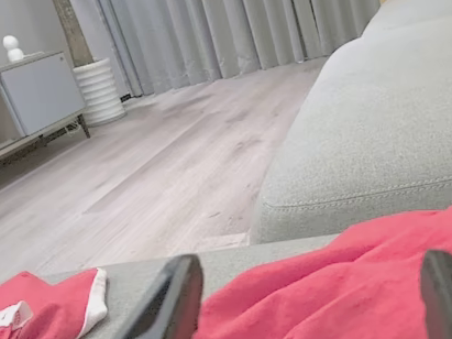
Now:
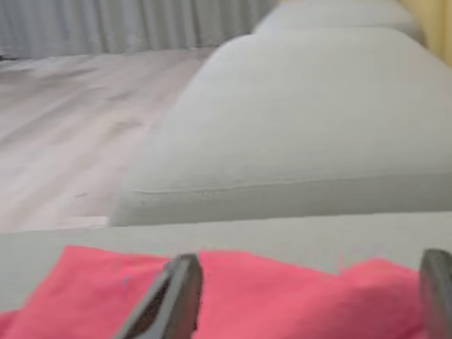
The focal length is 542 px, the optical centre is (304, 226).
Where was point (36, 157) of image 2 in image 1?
[169, 184]
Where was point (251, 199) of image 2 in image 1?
[395, 202]
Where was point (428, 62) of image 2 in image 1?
out of view
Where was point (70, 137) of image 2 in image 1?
[196, 161]
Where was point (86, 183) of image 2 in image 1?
[216, 203]
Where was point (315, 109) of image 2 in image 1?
[449, 100]
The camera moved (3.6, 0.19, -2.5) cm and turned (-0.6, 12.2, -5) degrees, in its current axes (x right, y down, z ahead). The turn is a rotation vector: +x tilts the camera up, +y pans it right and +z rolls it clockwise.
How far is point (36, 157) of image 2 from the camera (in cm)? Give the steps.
In image 1: (169, 184)
Lens distortion: small
With the camera's turn undone = (169, 184) rotated by (0.6, -12.2, 5) degrees = (42, 157)
Parallax in x = 42 - 36 = 6 px, too small to triangulate
Depth ≈ 179.3 cm
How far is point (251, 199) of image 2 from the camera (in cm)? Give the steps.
In image 1: (395, 202)
Lens distortion: small
With the camera's turn undone = (395, 202) rotated by (0.6, -12.2, 5) degrees = (281, 200)
Parallax in x = 281 - 251 = 30 px
Pixels from centre = 281 - 304 = -23 px
Depth = (focal length * move right - pixels from centre * move ahead) / parallax = (542 * 3.6 - (-23) * (-2.5)) / 30 = (1951.2 - 57.5) / 30 = 1893.7 / 30 = 63.1 cm
